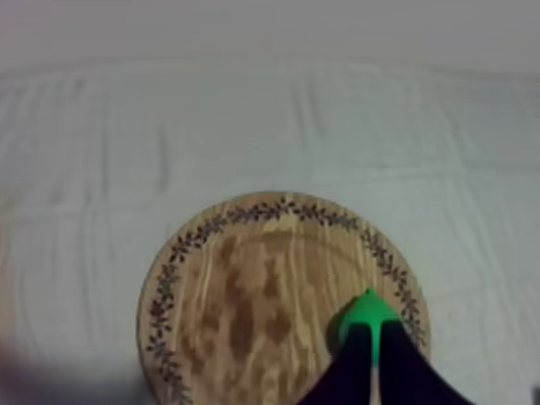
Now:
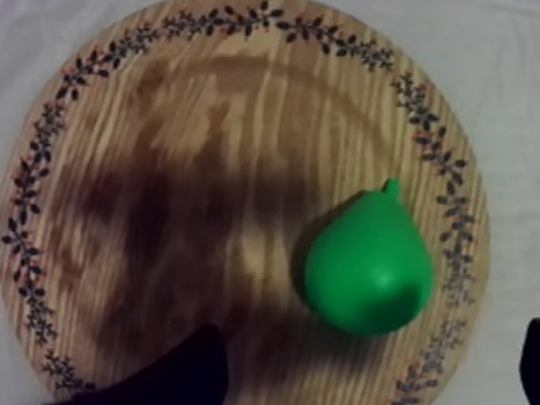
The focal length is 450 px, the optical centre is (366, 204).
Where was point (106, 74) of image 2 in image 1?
[200, 246]
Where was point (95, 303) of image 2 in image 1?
[216, 379]
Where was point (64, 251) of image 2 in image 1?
[191, 351]
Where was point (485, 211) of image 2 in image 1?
[421, 295]
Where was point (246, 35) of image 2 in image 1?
[277, 219]
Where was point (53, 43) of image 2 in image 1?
[153, 226]
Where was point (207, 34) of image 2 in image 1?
[255, 220]
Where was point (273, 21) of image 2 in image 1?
[290, 209]
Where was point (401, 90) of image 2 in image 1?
[365, 239]
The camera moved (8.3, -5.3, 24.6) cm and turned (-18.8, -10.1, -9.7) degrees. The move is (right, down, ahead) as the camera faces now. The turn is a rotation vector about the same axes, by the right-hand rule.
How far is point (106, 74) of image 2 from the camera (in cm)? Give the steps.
In image 1: (200, 246)
Lens distortion: too large to triangulate
Depth ≈ 26.1 cm
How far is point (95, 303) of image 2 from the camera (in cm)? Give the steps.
In image 1: (216, 379)
Lens distortion: too large to triangulate
Depth ≈ 25.1 cm
